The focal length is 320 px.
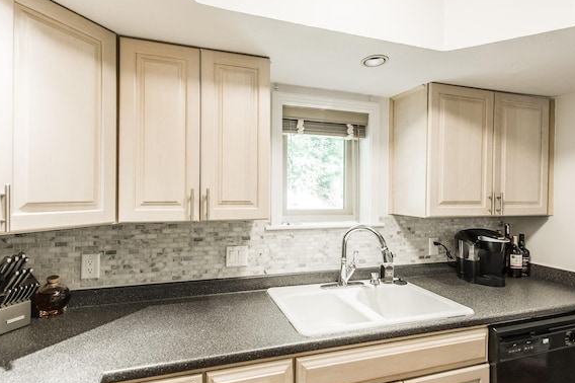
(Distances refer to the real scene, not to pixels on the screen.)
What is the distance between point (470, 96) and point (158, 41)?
166 cm

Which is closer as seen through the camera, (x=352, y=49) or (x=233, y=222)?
(x=352, y=49)

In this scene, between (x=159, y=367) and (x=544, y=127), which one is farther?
(x=544, y=127)

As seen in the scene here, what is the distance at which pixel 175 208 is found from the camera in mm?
1349

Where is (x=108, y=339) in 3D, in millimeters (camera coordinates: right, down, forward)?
(-623, 517, 1145)

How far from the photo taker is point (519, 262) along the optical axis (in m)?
2.04

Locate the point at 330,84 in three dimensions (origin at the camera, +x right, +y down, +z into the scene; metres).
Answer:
(0.25, -0.62, 1.84)

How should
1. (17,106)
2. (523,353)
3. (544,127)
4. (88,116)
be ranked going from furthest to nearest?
(544,127), (523,353), (88,116), (17,106)

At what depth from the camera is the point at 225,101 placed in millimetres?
1403

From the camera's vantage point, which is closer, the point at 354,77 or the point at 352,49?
the point at 352,49

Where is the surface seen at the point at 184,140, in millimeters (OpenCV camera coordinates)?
(-430, -215, 1359)

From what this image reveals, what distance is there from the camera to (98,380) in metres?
0.90

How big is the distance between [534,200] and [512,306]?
846 mm

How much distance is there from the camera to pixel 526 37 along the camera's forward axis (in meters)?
1.27

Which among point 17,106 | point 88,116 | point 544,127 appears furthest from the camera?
point 544,127

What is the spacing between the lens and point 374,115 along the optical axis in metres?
2.03

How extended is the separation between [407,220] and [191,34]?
162cm

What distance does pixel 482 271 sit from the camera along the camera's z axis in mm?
1853

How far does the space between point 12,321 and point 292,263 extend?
121 centimetres

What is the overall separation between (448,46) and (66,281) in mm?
1975

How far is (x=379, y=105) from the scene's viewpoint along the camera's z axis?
6.68 feet

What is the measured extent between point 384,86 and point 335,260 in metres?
1.06

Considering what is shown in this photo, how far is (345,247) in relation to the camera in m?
1.79
